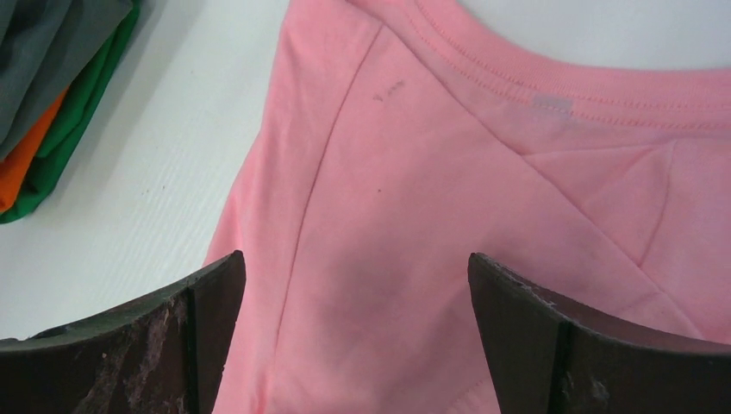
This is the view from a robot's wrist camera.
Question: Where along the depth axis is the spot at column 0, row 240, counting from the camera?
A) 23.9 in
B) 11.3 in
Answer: B

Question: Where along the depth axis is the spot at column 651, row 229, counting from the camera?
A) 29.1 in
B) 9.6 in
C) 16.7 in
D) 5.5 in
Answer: D

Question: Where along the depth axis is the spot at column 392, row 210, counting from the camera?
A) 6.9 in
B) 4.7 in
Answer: A

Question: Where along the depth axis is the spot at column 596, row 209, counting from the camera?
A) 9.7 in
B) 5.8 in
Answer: B

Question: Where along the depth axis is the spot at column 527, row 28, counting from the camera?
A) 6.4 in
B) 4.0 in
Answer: A

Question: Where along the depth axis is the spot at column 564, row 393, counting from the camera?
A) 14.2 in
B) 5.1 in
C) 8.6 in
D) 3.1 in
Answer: D

